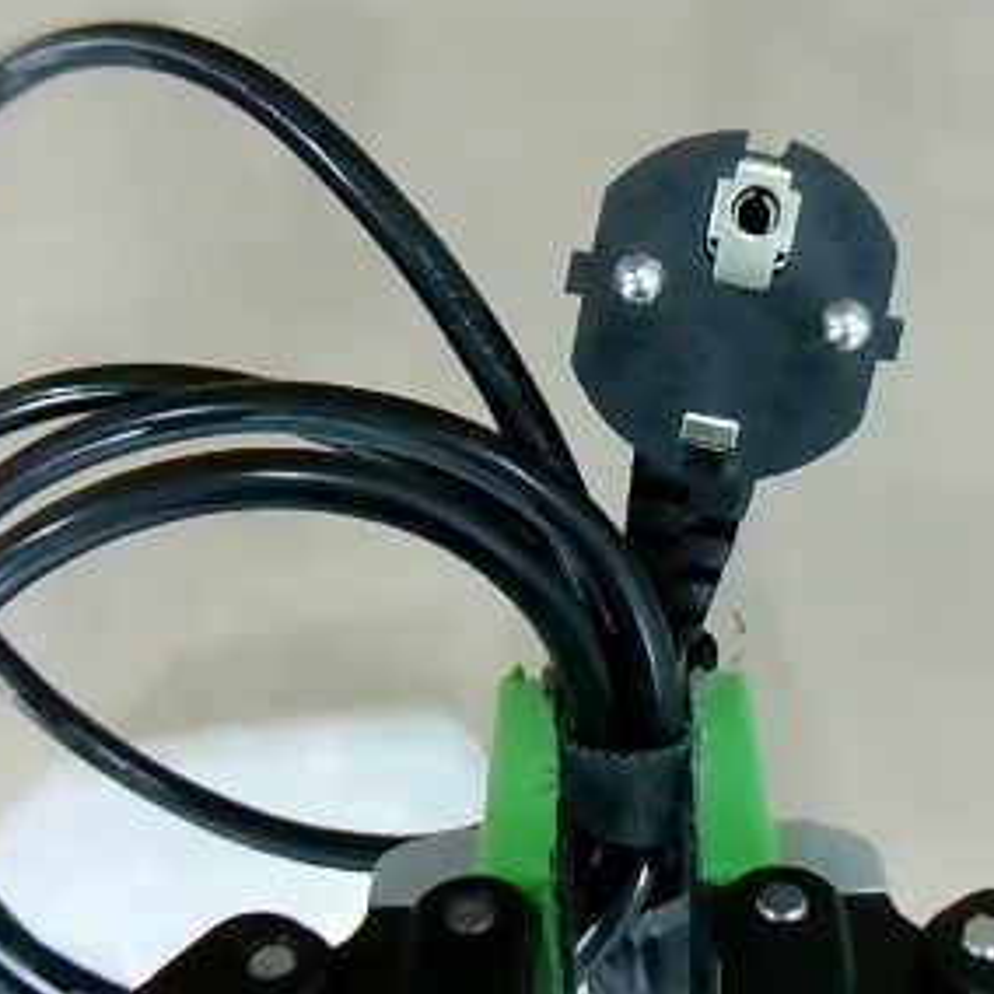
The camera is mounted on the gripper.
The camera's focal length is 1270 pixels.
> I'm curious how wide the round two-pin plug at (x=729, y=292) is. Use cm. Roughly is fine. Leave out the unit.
3
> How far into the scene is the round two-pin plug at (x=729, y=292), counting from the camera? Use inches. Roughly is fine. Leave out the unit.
5
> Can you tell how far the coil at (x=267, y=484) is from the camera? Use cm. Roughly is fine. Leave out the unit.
14
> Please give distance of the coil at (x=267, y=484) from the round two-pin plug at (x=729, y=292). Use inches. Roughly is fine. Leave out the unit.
2
